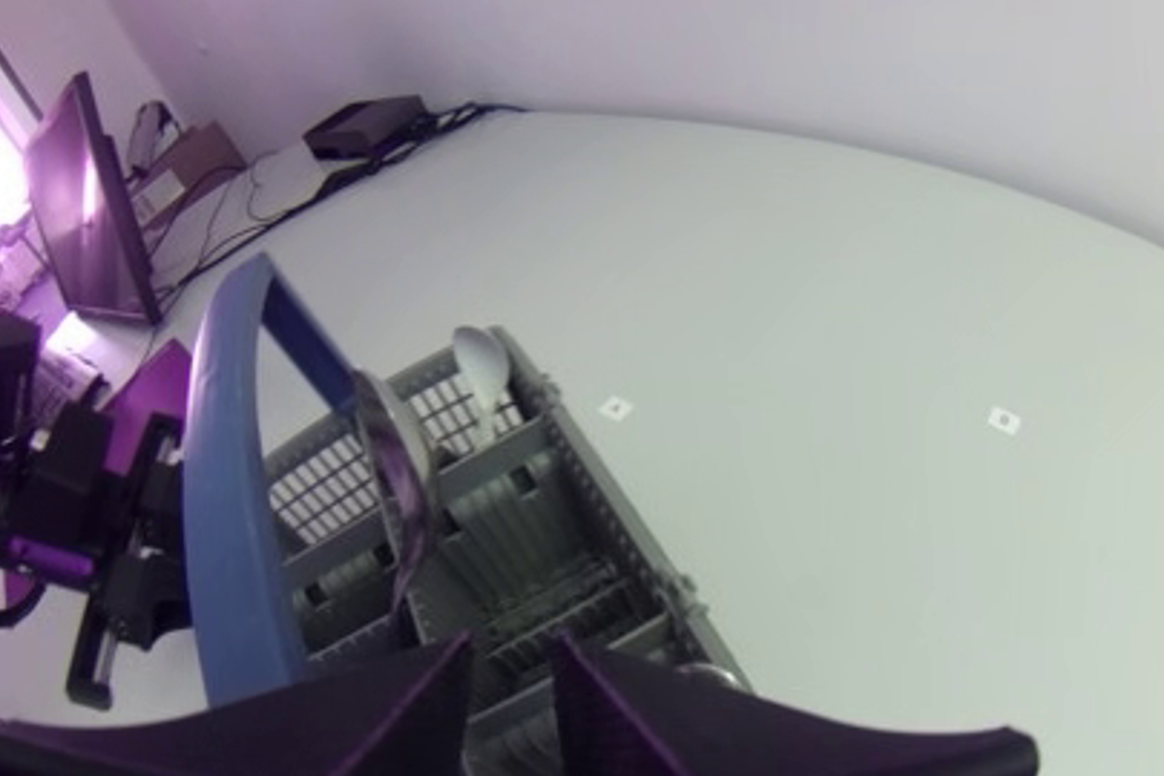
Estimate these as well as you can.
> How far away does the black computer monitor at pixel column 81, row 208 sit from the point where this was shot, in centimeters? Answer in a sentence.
The distance between the camera and the black computer monitor at pixel column 81, row 208 comes out to 76.4 centimeters.
